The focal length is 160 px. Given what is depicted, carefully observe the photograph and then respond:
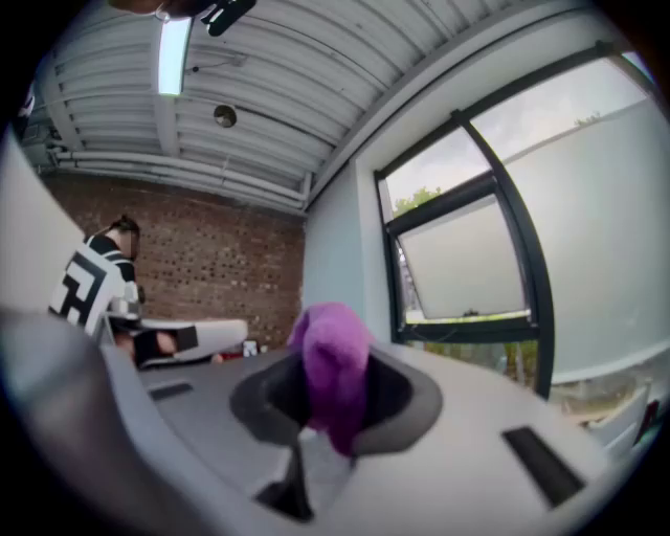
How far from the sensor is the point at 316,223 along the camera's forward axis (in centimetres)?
182.7

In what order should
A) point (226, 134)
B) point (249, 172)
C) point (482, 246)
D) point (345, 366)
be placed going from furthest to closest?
point (249, 172) > point (226, 134) > point (482, 246) > point (345, 366)

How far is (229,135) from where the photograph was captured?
3.825ft

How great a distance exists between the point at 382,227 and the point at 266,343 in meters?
1.637

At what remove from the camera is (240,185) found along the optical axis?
146.6cm

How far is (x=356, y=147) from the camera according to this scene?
1257 millimetres

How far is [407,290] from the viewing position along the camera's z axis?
1.193m

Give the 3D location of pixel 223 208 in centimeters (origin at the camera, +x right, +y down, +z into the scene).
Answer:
(-133.5, -65.3, 156.3)

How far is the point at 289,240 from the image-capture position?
6.362ft

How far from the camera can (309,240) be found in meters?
1.940

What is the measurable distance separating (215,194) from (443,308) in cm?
258.9

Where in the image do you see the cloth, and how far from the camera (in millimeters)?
[333,372], 74 millimeters

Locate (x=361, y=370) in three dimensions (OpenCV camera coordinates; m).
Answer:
(0.013, 0.057, 0.076)

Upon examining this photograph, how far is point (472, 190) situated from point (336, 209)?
1104 millimetres

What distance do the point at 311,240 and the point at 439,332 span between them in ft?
5.190

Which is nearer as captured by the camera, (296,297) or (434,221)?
(434,221)

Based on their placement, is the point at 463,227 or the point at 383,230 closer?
the point at 463,227

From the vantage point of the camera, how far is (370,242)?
112.0 cm
